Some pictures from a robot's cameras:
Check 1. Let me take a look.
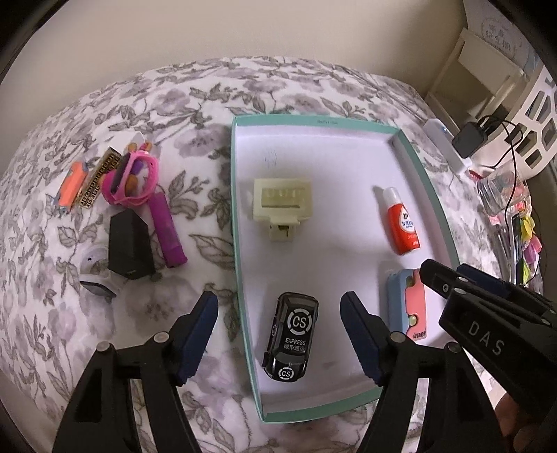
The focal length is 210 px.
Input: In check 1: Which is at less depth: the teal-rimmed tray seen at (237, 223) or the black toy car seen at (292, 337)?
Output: black toy car
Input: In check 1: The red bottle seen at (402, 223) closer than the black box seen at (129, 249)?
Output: No
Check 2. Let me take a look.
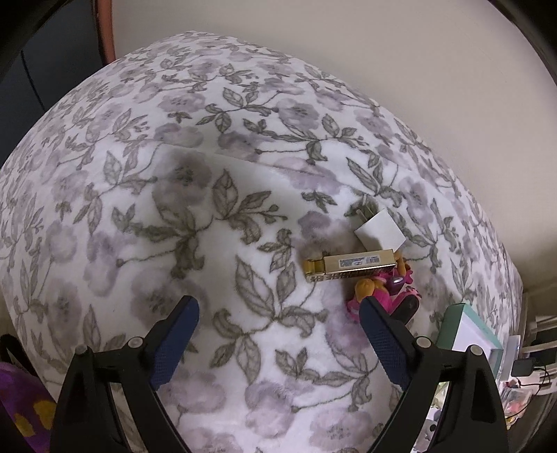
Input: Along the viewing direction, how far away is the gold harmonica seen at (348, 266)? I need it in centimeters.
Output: 17
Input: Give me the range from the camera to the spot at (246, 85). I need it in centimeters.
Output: 27
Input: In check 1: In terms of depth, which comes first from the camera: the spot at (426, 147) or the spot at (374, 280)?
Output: spot at (374, 280)
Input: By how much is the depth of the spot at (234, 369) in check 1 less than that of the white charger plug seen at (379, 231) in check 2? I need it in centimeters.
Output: 4
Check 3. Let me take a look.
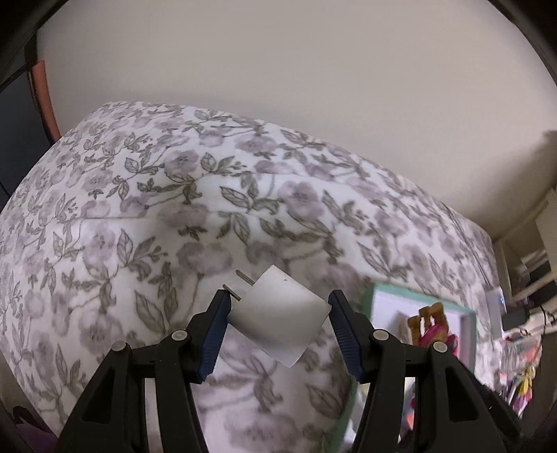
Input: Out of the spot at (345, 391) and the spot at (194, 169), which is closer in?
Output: spot at (345, 391)
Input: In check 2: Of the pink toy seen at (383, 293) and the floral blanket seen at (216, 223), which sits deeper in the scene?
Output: floral blanket
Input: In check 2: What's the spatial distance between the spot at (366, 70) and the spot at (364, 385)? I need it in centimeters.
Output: 50
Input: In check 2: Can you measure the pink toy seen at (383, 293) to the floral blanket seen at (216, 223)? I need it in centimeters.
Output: 16
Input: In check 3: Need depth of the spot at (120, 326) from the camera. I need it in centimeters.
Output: 18
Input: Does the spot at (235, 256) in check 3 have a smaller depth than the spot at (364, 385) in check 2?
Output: No
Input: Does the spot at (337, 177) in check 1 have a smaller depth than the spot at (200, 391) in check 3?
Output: No
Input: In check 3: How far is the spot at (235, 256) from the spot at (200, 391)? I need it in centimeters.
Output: 16
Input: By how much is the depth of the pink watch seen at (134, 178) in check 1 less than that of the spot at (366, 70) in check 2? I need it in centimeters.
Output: 11
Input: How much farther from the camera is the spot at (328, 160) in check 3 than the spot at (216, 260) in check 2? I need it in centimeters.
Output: 19
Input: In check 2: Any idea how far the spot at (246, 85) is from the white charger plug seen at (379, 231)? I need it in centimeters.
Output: 29
